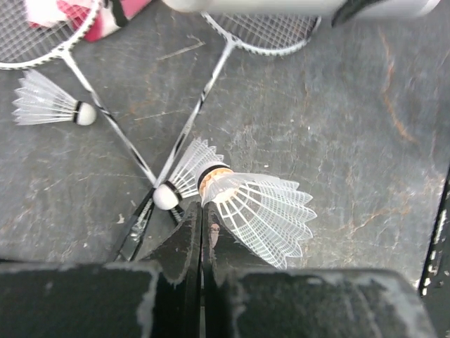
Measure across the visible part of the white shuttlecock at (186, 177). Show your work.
True size ≈ 8.0 cm
Edges: (163, 209), (210, 146)
Size in the image = √((210 - 163)² + (209 - 146)²) = 79 px
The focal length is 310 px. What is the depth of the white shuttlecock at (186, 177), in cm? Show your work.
Depth = focal length · true size / size in the image = 310 · 8.0 / 79 = 31.4 cm
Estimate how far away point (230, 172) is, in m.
0.18
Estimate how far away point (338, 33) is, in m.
0.44
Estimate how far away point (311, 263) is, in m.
0.35
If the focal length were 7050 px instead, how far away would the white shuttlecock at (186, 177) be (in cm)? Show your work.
Depth = focal length · true size / size in the image = 7050 · 8.0 / 79 = 713.9 cm
